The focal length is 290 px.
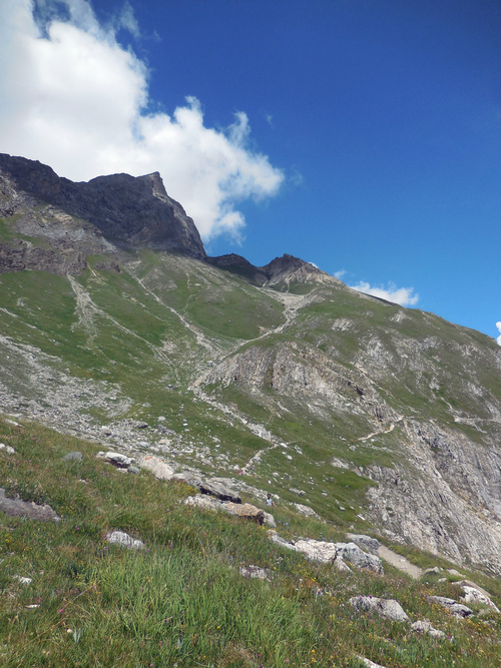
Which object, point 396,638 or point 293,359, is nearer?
point 396,638

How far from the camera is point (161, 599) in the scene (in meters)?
4.12

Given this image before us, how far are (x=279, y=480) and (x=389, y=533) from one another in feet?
49.6

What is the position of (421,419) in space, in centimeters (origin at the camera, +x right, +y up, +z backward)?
(4204, -2096, -7050)

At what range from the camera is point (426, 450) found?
6262 centimetres

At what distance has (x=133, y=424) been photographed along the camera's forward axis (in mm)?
41000

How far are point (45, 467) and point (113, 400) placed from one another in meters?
44.3

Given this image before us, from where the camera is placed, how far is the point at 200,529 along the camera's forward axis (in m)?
8.02

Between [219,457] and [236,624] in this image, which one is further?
[219,457]

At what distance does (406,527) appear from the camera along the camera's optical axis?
125ft

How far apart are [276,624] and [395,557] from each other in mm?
25499

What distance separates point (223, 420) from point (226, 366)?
807 inches

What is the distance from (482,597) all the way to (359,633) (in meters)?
9.60

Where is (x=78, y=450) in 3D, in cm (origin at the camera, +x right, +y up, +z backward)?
(-911, -616, -1519)

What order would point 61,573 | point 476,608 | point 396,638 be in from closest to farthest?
point 61,573, point 396,638, point 476,608

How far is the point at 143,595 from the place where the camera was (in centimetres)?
419

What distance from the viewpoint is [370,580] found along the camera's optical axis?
30.1ft

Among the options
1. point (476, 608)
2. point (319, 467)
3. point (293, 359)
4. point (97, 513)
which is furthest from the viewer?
point (293, 359)

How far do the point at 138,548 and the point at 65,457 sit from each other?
7.56 meters

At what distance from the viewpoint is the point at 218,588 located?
15.1 feet

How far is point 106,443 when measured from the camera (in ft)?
93.9

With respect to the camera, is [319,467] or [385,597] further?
[319,467]

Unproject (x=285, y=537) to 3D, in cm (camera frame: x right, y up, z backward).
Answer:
(146, -862, -1214)
